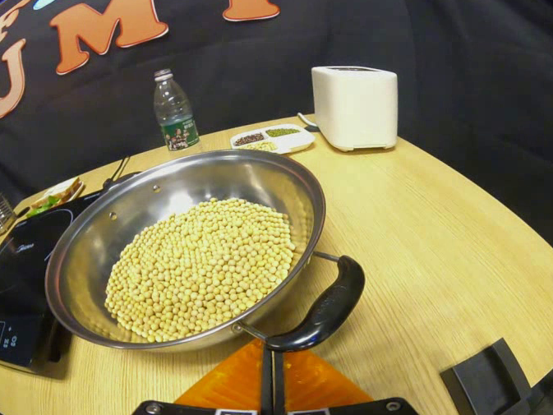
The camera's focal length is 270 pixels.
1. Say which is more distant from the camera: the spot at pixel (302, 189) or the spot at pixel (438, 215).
spot at pixel (438, 215)
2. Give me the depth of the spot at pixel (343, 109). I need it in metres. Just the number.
0.394
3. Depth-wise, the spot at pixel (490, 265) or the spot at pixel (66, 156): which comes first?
spot at pixel (490, 265)
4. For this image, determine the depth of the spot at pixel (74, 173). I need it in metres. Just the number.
0.706
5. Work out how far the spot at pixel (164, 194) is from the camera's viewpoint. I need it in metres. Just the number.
0.302
